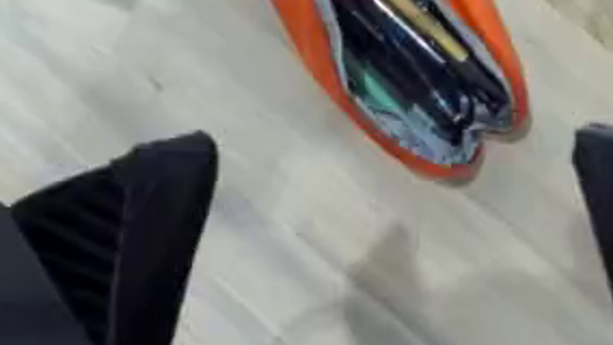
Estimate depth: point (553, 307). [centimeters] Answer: It's 50.1 cm away.
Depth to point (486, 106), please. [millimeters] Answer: It's 463 mm away.
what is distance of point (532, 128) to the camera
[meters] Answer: 0.508 m or so.
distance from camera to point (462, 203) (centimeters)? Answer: 51.2 cm.
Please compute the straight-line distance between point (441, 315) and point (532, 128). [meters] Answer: It comes to 0.135 m.
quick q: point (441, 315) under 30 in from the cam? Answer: Yep.
